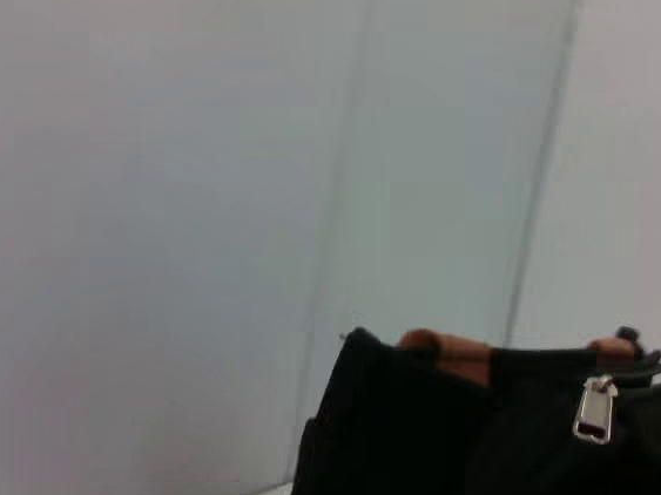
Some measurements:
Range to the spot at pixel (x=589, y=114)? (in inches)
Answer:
34.2
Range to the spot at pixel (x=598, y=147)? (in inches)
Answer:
34.0
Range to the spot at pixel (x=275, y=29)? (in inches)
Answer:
19.6
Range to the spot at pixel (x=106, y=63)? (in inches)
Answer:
15.8
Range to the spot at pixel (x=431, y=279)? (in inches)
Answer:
29.3
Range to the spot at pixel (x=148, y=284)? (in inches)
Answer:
17.9
